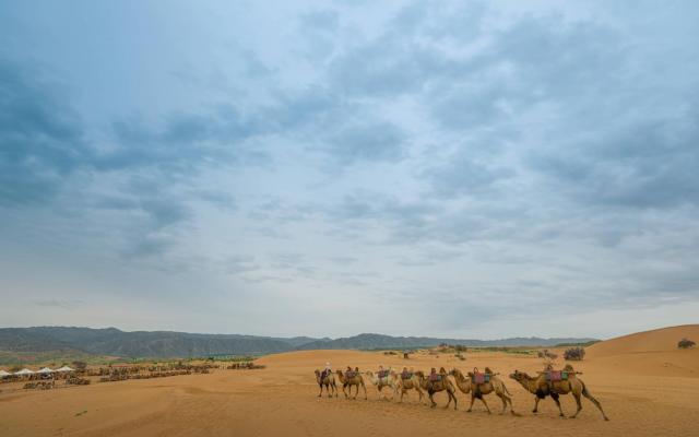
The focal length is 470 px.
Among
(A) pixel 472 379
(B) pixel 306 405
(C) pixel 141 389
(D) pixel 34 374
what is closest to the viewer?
(A) pixel 472 379

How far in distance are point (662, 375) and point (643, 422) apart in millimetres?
24314

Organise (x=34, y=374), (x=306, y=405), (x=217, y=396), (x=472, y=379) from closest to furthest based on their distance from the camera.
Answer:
(x=472, y=379) < (x=306, y=405) < (x=217, y=396) < (x=34, y=374)

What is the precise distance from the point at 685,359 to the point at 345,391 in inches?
1193

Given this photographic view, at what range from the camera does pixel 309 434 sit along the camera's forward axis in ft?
48.5

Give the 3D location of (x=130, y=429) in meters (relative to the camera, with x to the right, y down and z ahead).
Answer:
(-8.16, 7.88, 17.36)

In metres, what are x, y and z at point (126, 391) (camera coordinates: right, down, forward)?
(-14.93, 11.57, 31.12)

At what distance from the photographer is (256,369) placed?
2035 inches

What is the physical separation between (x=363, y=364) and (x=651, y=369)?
26.0 m

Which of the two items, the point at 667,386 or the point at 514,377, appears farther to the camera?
the point at 667,386

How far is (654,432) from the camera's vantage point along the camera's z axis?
14.2 m

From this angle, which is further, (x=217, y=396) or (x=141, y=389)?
(x=141, y=389)

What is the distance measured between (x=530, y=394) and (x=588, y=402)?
415cm

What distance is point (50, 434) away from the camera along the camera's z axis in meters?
17.4

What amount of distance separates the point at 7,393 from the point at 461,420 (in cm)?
3605

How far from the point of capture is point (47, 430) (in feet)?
59.6

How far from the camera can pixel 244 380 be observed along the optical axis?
37.8 meters

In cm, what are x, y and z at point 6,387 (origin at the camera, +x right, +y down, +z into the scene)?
(-3183, 1564, 4316)

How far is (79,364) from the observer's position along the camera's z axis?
68.0 meters

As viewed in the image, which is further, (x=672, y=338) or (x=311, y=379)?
(x=672, y=338)

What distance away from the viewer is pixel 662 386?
26.9m

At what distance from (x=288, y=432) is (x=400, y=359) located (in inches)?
1661

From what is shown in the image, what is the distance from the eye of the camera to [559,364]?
1826 inches
